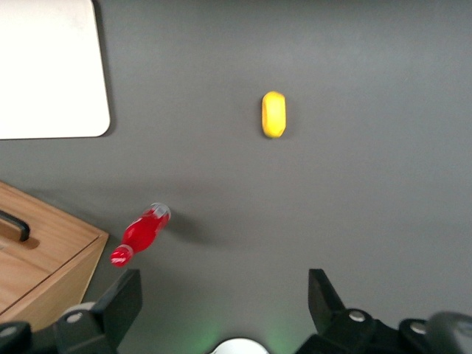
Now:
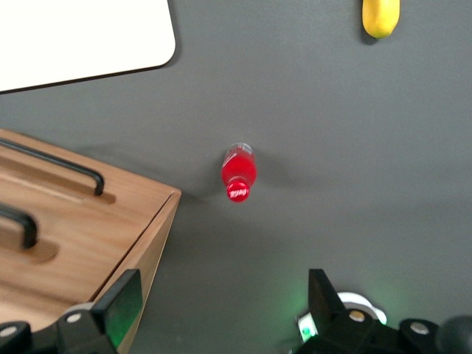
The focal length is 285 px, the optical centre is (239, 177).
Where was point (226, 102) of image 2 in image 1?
[149, 169]
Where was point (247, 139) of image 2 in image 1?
[167, 199]
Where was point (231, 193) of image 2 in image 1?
[113, 259]
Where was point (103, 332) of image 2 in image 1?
on the gripper
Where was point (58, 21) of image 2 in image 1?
[21, 92]
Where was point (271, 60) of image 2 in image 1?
[187, 142]
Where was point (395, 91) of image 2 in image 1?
[291, 179]
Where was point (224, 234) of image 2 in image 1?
[143, 274]
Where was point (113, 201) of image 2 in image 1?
[35, 247]
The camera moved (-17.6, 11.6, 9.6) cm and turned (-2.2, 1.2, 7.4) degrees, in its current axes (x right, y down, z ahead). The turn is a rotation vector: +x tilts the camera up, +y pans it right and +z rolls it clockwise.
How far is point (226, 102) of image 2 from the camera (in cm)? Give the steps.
Match in image 1: (149, 169)
Lens distortion: small
With the camera's turn undone = (149, 169) rotated by (2.2, -1.2, -7.4) degrees = (141, 170)
Parallax in x = 141 − 226 = -85 px
Pixels from centre = 141 − 239 = -98 px
Depth = (focal length × move right − pixels from centre × move ahead) / parallax = (285 × (-17.6) − (-98) × 9.6) / (-85) = (-5016 − (-940.8)) / (-85) = -4075.2 / (-85) = 47.9 cm
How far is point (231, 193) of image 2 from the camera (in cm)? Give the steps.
Match in image 1: (113, 259)
Lens distortion: small
With the camera's turn undone = (113, 259) rotated by (2.2, -1.2, -7.4) degrees = (118, 264)
Parallax in x = 118 − 231 = -113 px
Pixels from centre = 118 − 239 = -121 px
Depth = (focal length × move right − pixels from centre × move ahead) / parallax = (285 × (-17.6) − (-121) × 9.6) / (-113) = (-5016 − (-1161.6)) / (-113) = -3854.4 / (-113) = 34.1 cm
